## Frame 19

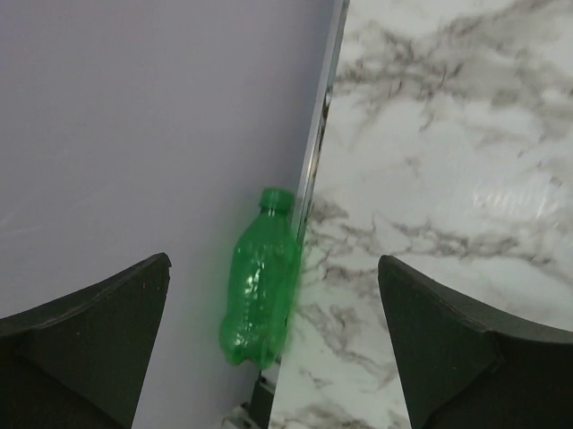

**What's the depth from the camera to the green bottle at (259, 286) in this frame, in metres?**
around 0.302 m

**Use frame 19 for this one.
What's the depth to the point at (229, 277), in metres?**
around 0.324 m

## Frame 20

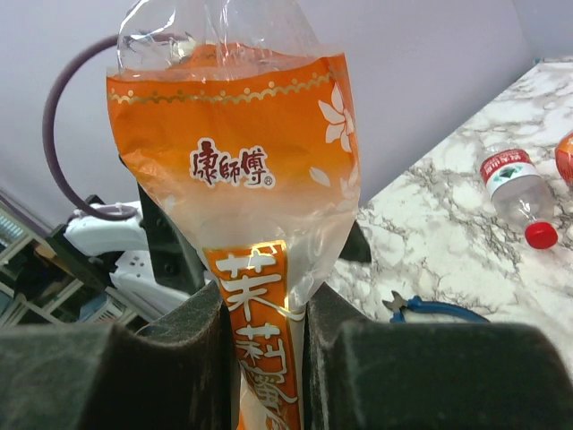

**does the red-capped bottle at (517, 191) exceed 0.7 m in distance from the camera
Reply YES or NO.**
NO

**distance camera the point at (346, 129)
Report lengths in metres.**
around 0.108 m

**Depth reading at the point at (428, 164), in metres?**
around 0.741 m

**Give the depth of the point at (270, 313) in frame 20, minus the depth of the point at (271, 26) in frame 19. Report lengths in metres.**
-0.208 m

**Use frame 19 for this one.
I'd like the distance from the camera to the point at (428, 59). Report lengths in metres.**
around 0.262 m

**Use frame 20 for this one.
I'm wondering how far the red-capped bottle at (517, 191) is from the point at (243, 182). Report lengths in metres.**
around 0.483 m

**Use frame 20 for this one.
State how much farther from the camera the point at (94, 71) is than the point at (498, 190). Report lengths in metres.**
around 0.131 m

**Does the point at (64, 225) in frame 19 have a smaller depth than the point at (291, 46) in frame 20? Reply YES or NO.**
NO

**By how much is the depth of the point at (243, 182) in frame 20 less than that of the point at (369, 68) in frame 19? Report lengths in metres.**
0.191 m

